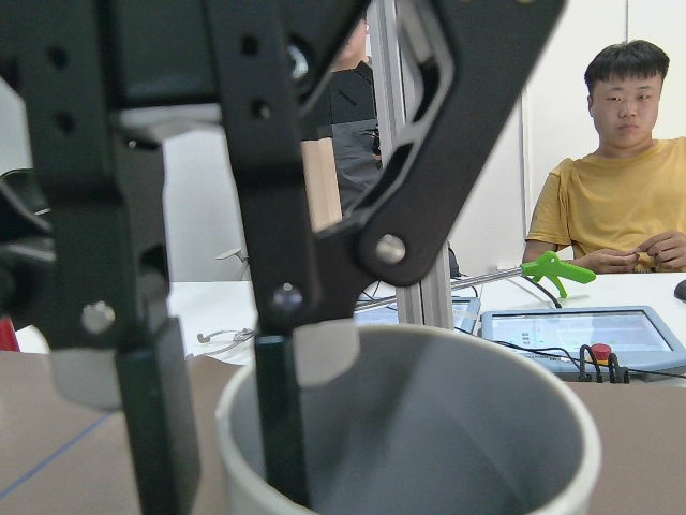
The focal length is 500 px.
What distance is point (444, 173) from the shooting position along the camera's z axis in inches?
3.56

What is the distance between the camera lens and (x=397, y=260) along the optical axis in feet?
0.307

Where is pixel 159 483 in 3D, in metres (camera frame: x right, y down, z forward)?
(-0.036, 0.045, 0.098)

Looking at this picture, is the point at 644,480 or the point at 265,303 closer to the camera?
the point at 265,303

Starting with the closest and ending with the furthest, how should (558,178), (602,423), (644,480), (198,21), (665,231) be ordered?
(198,21) → (644,480) → (602,423) → (665,231) → (558,178)

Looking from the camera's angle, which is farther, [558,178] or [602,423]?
[558,178]

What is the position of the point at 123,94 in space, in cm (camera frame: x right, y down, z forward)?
(-3.7, -2.7, 8.3)

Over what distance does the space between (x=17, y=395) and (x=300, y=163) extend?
0.827 m

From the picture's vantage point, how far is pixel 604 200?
139.5cm

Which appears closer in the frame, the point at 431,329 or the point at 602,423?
the point at 431,329

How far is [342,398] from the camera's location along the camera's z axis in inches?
6.11

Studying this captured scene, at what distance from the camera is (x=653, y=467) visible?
1.408 feet

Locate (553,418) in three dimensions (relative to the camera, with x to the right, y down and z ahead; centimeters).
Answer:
(5.2, 4.0, 12.3)

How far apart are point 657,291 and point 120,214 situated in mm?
1191

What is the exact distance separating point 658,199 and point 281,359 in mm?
1495

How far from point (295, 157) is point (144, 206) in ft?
0.107

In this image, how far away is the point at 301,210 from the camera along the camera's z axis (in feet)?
0.287

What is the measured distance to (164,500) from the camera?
9.9 cm

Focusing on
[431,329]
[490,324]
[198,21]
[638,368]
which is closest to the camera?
[198,21]

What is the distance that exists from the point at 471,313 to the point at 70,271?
0.947 m

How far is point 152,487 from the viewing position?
0.320 ft

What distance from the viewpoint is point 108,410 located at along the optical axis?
96mm
